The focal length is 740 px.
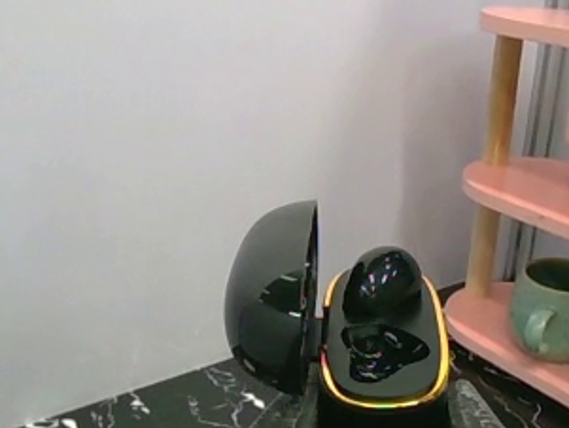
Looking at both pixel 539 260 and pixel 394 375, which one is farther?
pixel 539 260

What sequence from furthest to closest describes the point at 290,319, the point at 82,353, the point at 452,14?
the point at 452,14
the point at 82,353
the point at 290,319

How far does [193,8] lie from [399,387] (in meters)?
0.587

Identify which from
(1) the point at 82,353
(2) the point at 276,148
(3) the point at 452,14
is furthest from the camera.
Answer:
(3) the point at 452,14

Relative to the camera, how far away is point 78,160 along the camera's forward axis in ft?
2.141

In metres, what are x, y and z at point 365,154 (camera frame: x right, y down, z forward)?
(0.091, -0.065, 0.823)

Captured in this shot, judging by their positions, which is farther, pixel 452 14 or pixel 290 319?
pixel 452 14

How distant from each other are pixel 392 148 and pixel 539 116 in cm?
23.9

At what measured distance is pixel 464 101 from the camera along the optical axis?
88.3cm

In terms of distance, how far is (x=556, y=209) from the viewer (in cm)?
69.3

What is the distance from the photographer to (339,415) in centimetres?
12.2

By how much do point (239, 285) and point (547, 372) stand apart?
670mm

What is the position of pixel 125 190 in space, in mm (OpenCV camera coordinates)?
(-138, -19, 684)

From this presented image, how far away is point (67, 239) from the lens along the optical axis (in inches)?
26.30

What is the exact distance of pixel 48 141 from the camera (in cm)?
63.4

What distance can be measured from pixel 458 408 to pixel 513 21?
627 millimetres

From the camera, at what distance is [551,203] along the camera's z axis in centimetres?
70.6

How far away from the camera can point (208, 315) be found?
0.776m

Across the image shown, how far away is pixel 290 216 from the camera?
140 mm

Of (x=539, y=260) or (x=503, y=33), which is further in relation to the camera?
(x=539, y=260)

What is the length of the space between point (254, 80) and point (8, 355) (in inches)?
12.98

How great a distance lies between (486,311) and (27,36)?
1.774ft

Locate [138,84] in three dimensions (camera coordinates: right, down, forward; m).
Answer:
(-0.120, -0.107, 0.660)
